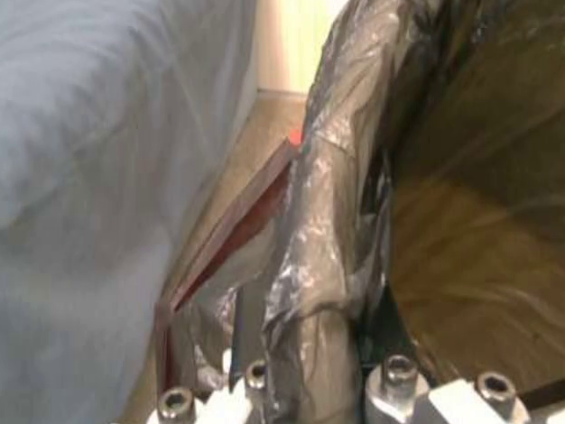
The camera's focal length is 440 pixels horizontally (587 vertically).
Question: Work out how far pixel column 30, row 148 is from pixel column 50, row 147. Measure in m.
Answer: 0.014 m

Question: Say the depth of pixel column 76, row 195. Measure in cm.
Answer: 33.7 cm

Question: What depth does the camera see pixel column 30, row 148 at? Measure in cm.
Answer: 31.4 cm

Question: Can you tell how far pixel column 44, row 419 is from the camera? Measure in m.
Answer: 0.292 m

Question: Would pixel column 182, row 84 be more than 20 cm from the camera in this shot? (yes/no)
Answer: yes

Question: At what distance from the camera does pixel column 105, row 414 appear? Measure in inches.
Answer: 13.4 in

